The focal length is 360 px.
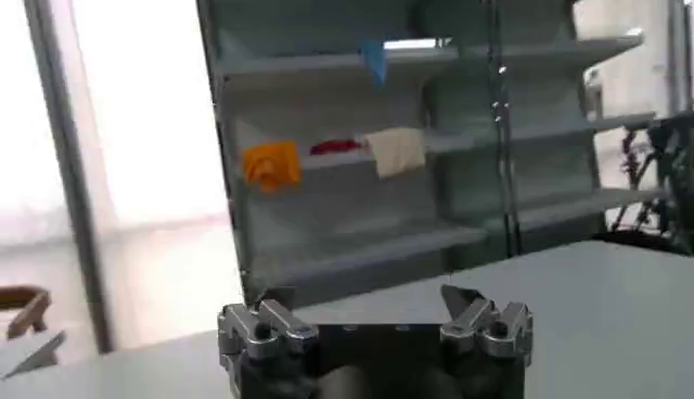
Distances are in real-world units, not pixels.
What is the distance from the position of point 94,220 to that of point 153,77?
69.2 cm

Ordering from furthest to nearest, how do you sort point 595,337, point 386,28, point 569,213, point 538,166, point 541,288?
point 538,166
point 386,28
point 569,213
point 541,288
point 595,337

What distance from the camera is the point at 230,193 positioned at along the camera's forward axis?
41.39 inches

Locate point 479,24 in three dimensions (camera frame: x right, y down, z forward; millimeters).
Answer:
(465, -633, 1254)

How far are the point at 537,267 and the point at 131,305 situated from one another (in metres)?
1.69

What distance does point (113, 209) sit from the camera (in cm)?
159.8

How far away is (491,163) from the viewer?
4.513ft

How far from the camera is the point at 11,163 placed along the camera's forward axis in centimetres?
151.1

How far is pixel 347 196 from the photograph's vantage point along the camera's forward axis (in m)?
1.61

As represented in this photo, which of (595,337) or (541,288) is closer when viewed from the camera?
(595,337)

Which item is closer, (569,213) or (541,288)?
(541,288)

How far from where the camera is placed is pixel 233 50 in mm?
1505

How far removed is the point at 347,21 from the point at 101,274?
1.60 m

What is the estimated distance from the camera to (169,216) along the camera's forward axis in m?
1.64

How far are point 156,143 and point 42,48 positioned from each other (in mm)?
580

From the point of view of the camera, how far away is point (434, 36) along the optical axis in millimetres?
1518

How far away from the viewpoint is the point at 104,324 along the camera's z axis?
160.1 centimetres

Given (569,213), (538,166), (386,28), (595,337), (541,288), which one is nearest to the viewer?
(595,337)

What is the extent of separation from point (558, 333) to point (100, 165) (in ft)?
5.92

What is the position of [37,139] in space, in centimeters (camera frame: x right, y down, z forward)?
(-133.8, -27.8, 152.7)

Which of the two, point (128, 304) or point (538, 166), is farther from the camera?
point (538, 166)

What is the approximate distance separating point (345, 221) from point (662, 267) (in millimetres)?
1144

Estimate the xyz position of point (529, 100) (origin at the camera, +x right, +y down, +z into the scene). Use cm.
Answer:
(92.4, -52.7, 181.0)
